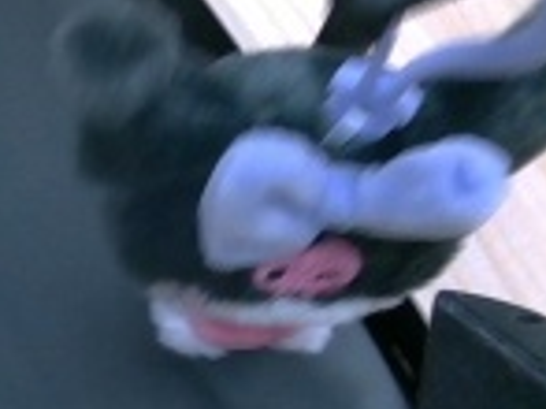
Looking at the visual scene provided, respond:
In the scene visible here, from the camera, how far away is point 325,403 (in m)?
0.268

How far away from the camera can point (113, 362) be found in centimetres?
25.7

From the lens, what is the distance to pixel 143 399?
25.5 cm

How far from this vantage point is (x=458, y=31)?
0.328m

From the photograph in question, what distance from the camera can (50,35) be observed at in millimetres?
291

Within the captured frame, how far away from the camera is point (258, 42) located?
30.9cm

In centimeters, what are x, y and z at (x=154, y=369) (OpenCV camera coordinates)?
(-3.8, 5.3, 25.9)

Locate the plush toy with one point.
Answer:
(287, 198)

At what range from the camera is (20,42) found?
11.33 inches

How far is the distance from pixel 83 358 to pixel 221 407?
0.047 m

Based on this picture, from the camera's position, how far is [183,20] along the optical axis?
28.8 cm

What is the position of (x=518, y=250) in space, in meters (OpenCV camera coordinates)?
(0.081, 0.017, 0.305)
